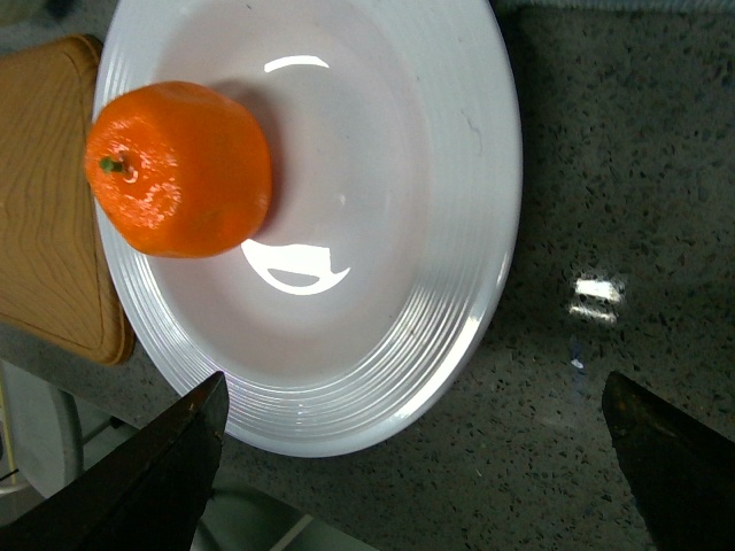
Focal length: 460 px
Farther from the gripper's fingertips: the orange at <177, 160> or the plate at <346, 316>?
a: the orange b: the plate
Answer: a
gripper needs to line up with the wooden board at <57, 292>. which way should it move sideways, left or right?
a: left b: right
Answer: a
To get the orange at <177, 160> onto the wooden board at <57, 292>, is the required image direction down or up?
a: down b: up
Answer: a
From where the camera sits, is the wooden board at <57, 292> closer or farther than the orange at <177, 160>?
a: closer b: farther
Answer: b
